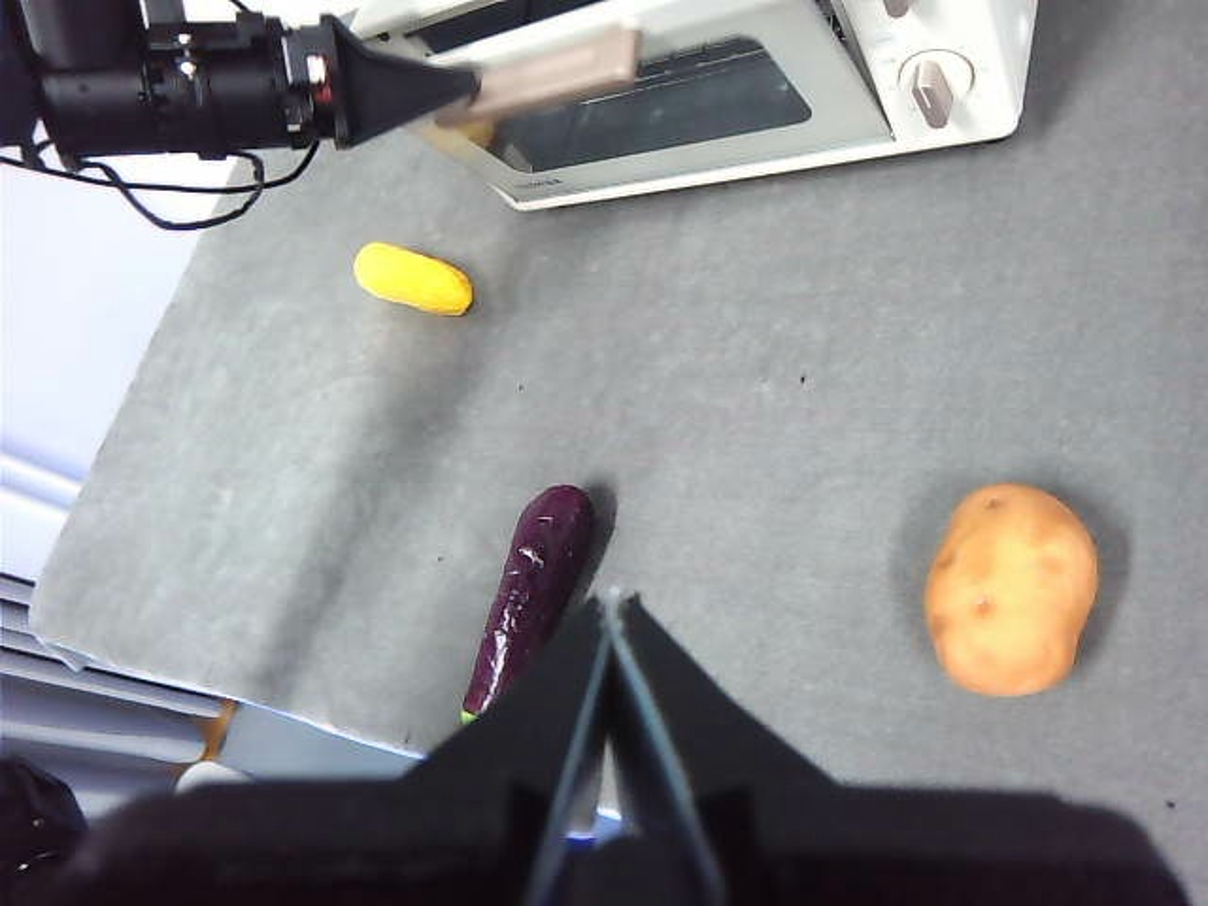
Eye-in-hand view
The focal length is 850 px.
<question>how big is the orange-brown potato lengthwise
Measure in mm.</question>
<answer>91 mm</answer>
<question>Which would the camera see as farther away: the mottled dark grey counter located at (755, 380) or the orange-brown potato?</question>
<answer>the mottled dark grey counter</answer>
